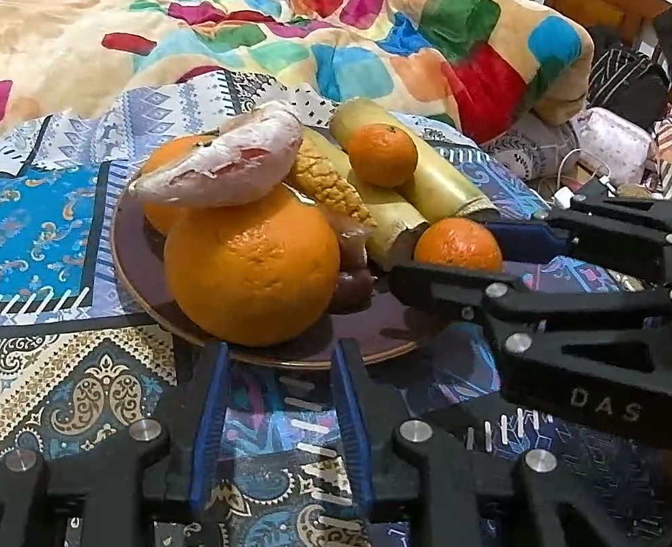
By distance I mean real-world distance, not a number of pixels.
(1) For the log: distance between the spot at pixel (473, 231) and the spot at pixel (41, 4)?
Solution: The estimated distance from the spot at pixel (41, 4) to the spot at pixel (473, 231) is 88.9 cm.
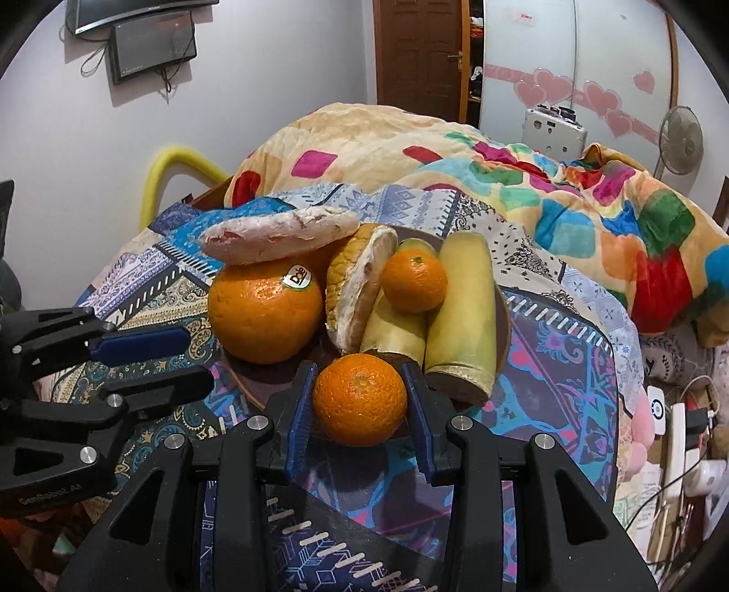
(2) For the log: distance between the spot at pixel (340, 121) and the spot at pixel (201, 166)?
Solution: The estimated distance from the spot at pixel (201, 166) to the spot at pixel (340, 121) is 87.2 cm.
